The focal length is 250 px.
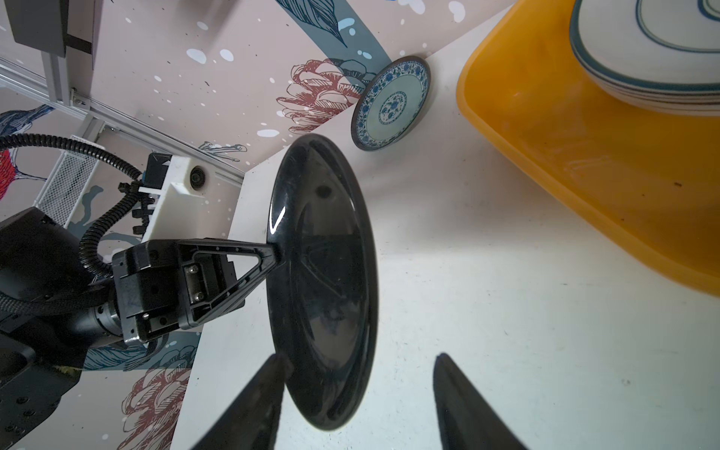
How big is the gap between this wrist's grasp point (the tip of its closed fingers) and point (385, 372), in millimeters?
217

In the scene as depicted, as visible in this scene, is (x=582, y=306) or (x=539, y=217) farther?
(x=539, y=217)

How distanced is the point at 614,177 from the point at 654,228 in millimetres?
44

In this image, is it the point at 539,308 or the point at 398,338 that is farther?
the point at 398,338

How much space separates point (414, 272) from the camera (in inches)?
11.54

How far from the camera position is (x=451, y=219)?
28.2cm

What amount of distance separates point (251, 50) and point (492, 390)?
0.563 meters

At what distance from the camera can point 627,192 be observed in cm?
18.8

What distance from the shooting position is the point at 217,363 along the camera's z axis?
56.0 centimetres

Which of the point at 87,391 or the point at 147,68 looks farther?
the point at 87,391

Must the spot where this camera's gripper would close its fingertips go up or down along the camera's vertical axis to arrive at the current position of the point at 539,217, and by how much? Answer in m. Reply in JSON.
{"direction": "up", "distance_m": 0.054}

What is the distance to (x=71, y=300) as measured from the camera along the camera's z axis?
0.653ft

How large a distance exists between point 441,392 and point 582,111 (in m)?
0.262

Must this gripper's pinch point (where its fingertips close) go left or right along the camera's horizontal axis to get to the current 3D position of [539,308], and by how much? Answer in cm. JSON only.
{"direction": "right", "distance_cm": 14.8}

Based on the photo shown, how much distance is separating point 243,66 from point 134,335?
0.466 meters

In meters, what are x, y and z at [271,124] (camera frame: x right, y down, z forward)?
(-0.210, -0.218, 0.611)

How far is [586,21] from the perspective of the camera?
0.641 ft

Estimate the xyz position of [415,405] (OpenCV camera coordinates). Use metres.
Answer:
(0.056, 0.169, 0.249)

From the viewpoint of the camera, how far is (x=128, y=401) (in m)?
0.611

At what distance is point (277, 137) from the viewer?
0.654 m

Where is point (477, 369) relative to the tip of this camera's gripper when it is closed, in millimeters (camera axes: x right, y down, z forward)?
(106, 71, 128)

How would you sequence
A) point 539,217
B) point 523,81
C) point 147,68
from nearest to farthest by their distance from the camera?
point 539,217, point 523,81, point 147,68

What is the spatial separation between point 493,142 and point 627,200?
0.339ft

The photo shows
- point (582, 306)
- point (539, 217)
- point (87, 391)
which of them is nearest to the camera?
point (582, 306)

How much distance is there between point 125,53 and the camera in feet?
1.587

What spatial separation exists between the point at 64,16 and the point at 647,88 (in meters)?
0.500

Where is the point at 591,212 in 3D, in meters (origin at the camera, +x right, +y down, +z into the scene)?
(0.132, -0.005, 0.143)
